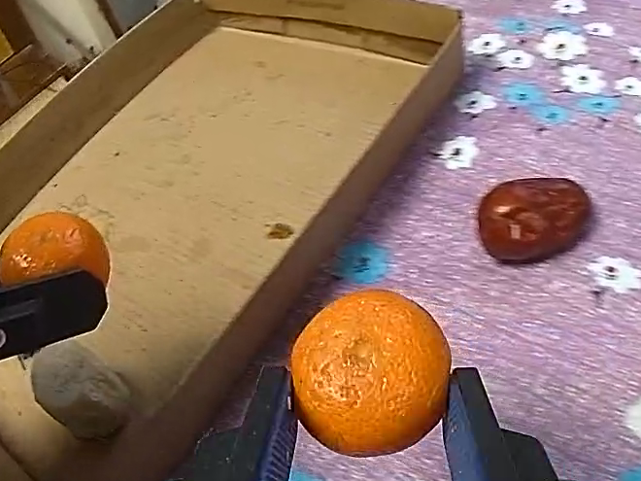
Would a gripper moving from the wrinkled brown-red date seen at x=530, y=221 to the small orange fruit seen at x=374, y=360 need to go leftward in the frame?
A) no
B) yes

B

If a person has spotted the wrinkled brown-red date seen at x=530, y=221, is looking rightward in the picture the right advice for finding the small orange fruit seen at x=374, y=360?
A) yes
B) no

B

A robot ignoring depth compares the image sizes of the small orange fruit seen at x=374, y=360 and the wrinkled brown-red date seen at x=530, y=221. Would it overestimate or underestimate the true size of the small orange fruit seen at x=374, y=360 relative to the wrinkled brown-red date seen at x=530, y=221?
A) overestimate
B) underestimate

A

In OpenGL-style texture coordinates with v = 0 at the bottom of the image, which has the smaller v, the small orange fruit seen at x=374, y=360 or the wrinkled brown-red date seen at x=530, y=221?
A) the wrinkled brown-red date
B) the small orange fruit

B

